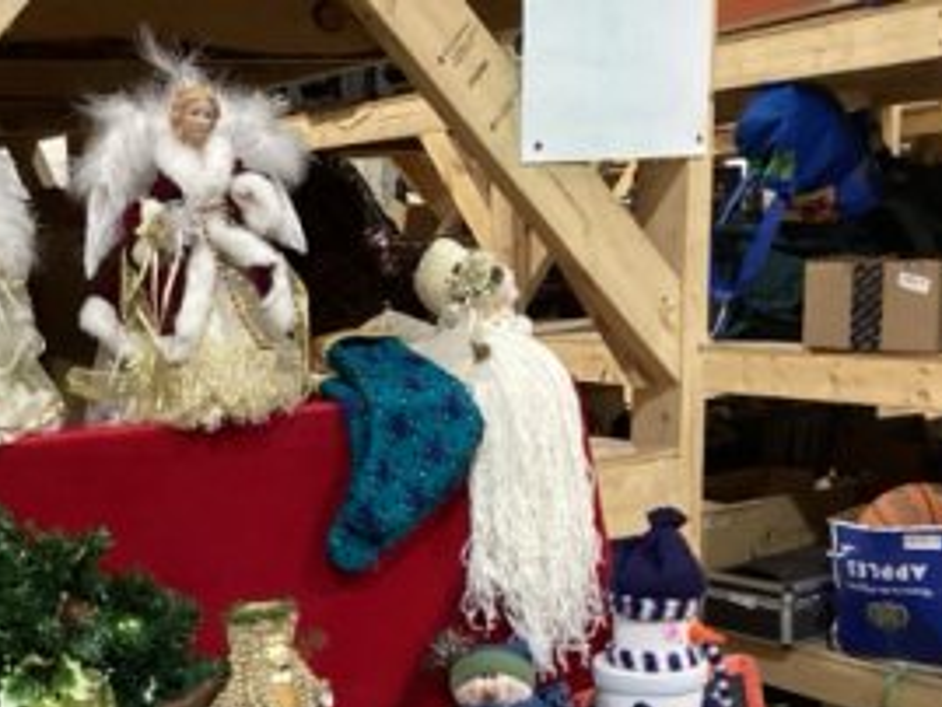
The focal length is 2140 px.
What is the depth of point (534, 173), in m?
2.423
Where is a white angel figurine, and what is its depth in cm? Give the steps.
Position in the image: (190, 253)
Edge pixels: (180, 57), (197, 425)
Size in the image = √((197 − 180)² + (425 − 57)²) = 368 px
Actual size ≈ 36.3 cm
Depth = focal length × actual size / size in the image = 2140 × 36.3 / 368 = 211.1 cm
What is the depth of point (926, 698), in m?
3.073
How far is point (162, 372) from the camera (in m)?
2.116
